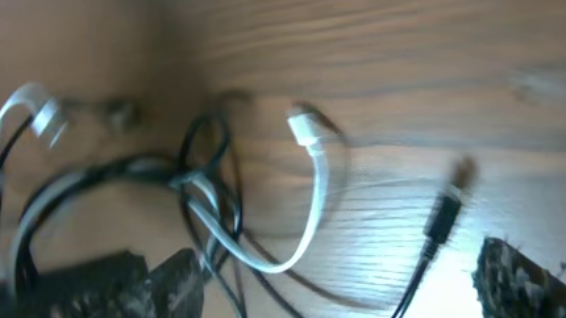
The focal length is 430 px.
Compute the depth of the surface at (105, 21) in camera coordinates. In cm, please. Format: JSON
Answer: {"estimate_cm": 29.5}
is the camera less than 55 centimeters away from the surface at (328, 314)
Format: JSON
Answer: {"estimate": true}
Ranking the surface at (478, 88) and the surface at (287, 107) by distance from the camera, which comes out farther? Format: JSON
Answer: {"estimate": "surface at (287, 107)"}
How far is the surface at (261, 96) away from the surface at (328, 314)? In cm, please. Format: JSON
Answer: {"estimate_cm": 13.3}
What is the distance between the camera and the surface at (261, 96)? In cm, please. Format: JSON
Answer: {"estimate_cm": 24.5}
